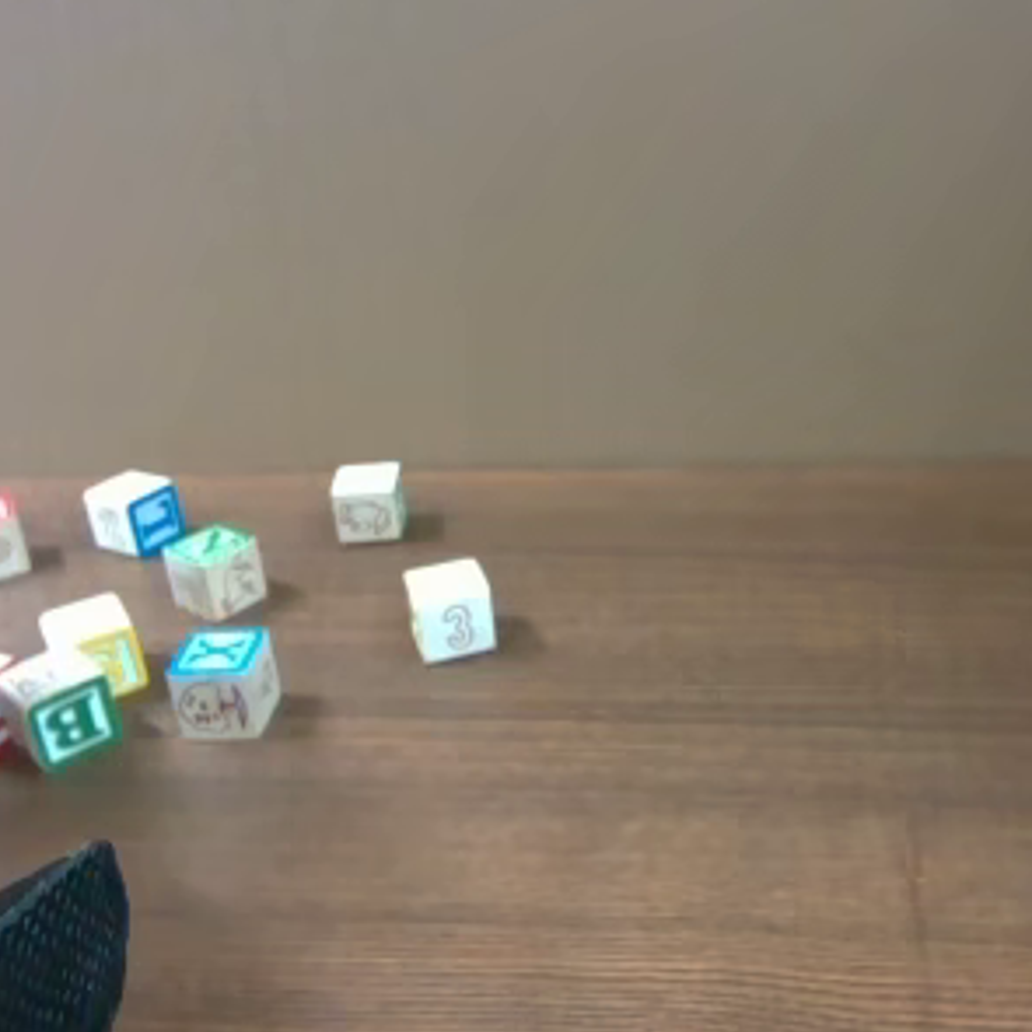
distance from camera to the cyan-faced cube near [229, 662]? (in inches) Reply in plain English.

Close to 16.2 in.

The baseball cube near [453, 603] and the cyan-faced cube near [229, 662]: distance? (in inches) Reply in plain English.

Around 3.4 in.

depth from camera for the baseball cube near [453, 603]
(in inches) Reply in plain English.

Roughly 17.9 in.

To grasp the cyan-faced cube near [229, 662], what opening width is needed? (in inches) Reply in plain English.

I'd say 1.5 in.

